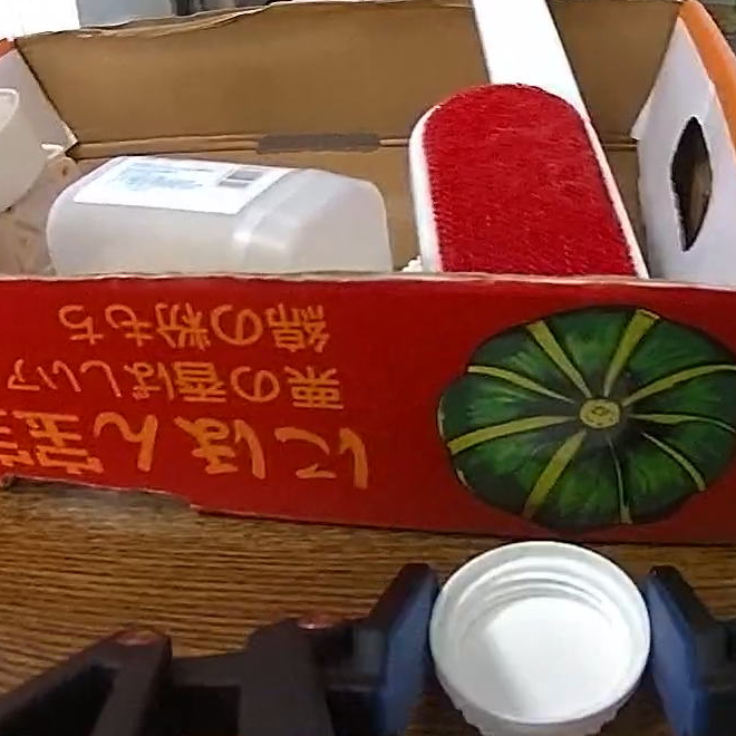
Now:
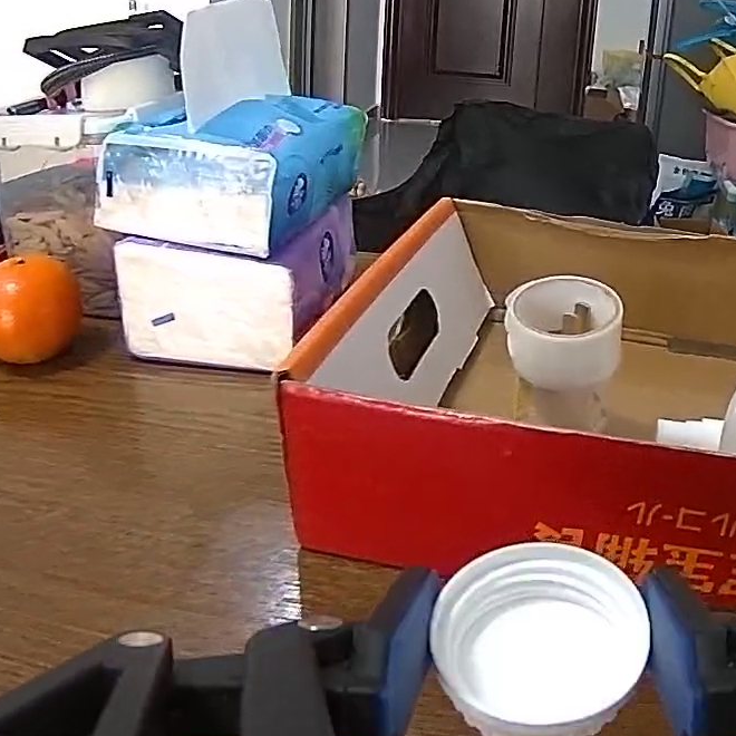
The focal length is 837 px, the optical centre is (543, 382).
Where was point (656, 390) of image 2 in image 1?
hidden
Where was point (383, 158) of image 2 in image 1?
hidden
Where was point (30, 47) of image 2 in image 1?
out of view
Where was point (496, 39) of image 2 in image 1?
out of view
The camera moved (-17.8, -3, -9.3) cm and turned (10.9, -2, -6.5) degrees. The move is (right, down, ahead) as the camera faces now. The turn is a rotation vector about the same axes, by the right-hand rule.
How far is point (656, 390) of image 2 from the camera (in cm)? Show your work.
Same point in image 1: hidden, so can't triangulate
Depth ≈ 42.2 cm
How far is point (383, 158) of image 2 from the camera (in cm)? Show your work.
Same point in image 1: hidden, so can't triangulate
Depth ≈ 373.7 cm
